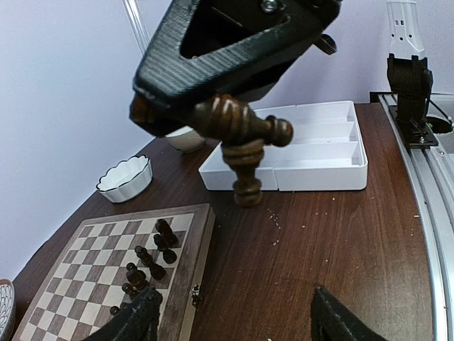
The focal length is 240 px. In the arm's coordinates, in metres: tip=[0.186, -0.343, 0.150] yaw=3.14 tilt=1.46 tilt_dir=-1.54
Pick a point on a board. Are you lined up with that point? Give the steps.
Board: pixel (74, 298)
Where the gripper would land, going straight down: below the image
Offset right in the image ≈ -0.260 m
Offset up in the image ≈ 0.076 m
Image right, in the arm's axes = (cos(yaw), sin(yaw)) = (cos(3.14), sin(3.14)) = (-1.000, 0.002)
Image up, in the arm's axes = (-sin(yaw), cos(yaw)) = (-0.002, -1.000)
Move = offset right × image right + offset up × image up = -0.260 × (-1.000, 0.002) + 0.076 × (-0.002, -1.000) = (0.260, -0.077) m
Goal = tip + move = (0.186, -0.343) + (0.260, -0.077) = (0.446, -0.420) m
Length of the move = √(0.260² + (-0.077)²) = 0.271 m
Lined up (within 0.02 m)? 0.271 ≥ 0.02, so no
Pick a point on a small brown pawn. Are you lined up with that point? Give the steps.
Small brown pawn: pixel (163, 227)
Where the gripper would land, going straight down: below the image
Offset right in the image ≈ -0.115 m
Offset up in the image ≈ 0.159 m
Image right, in the arm's axes = (cos(yaw), sin(yaw)) = (cos(3.14), sin(3.14)) = (-1.000, 0.002)
Image up, in the arm's axes = (-sin(yaw), cos(yaw)) = (-0.002, -1.000)
Move = offset right × image right + offset up × image up = -0.115 × (-1.000, 0.002) + 0.159 × (-0.002, -1.000) = (0.115, -0.159) m
Goal = tip + move = (0.186, -0.343) + (0.115, -0.159) = (0.301, -0.502) m
Length of the move = √(0.115² + (-0.159)²) = 0.196 m
Lined up (within 0.02 m)? 0.196 ≥ 0.02, so no
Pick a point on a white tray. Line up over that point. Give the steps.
White tray: pixel (325, 158)
Where the gripper would land, going straight down: below the image
Offset right in the image ≈ 0.128 m
Offset up in the image ≈ 0.301 m
Image right, in the arm's axes = (cos(yaw), sin(yaw)) = (cos(3.14), sin(3.14)) = (-1.000, 0.002)
Image up, in the arm's axes = (-sin(yaw), cos(yaw)) = (-0.002, -1.000)
Move = offset right × image right + offset up × image up = 0.128 × (-1.000, 0.002) + 0.301 × (-0.002, -1.000) = (-0.129, -0.301) m
Goal = tip + move = (0.186, -0.343) + (-0.129, -0.301) = (0.057, -0.644) m
Length of the move = √((-0.129)² + (-0.301)²) = 0.327 m
Already lined up (within 0.02 m)? 0.327 ≥ 0.02, so no
